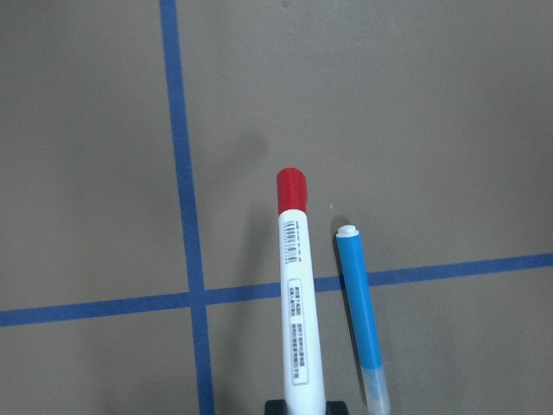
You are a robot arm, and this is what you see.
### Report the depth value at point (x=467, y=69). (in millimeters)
Roughly 277 mm.

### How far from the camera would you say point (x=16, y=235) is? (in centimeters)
24.8 cm.

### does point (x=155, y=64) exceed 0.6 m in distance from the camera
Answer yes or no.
no

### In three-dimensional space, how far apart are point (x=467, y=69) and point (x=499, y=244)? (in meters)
It's about 0.126 m.

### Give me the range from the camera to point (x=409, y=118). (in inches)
Point (x=409, y=118) sits about 10.8 in away.

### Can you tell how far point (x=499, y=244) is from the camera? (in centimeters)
Point (x=499, y=244) sits about 28.9 cm away.

